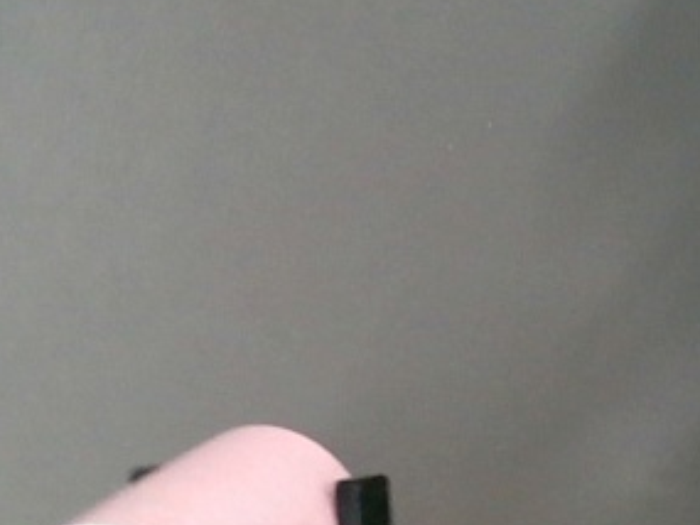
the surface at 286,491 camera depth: 9.6 inches
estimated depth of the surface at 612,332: 24.9 inches
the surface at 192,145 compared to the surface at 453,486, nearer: the surface at 192,145
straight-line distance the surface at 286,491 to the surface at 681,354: 18.2 inches
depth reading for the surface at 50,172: 24.0 inches
